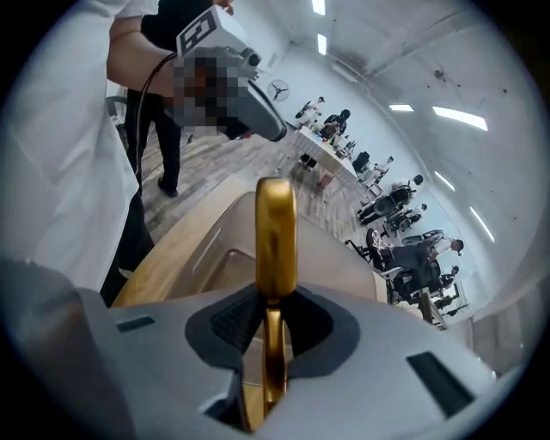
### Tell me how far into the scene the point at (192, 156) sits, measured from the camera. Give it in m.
1.464m

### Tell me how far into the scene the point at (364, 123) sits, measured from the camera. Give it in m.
3.347m

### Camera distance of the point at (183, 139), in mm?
1540mm

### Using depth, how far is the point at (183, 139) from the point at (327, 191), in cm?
285.2cm

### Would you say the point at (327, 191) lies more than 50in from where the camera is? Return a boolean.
true

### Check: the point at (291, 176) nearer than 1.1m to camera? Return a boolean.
false

